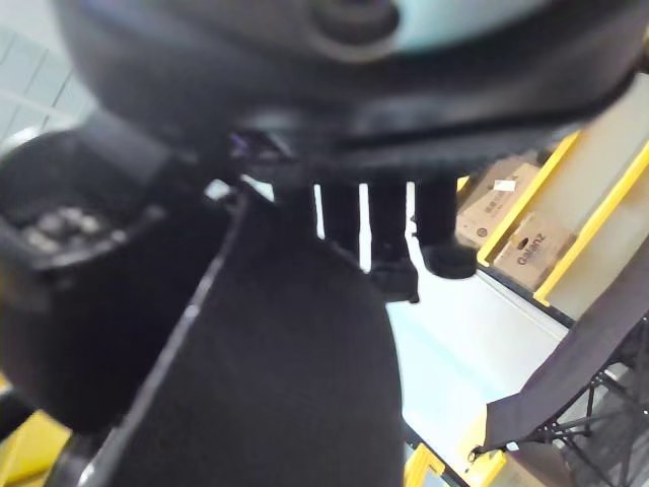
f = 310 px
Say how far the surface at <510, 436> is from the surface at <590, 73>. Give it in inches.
~67.5 inches
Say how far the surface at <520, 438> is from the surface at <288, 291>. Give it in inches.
~65.5 inches
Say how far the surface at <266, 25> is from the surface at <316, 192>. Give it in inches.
~2.6 inches
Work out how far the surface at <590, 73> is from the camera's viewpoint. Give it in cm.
4.8 centimeters, roughly.
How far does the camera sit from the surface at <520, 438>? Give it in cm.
It's roughly 128.8 centimeters from the lens.
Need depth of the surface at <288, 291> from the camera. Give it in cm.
About 6.0 centimeters.
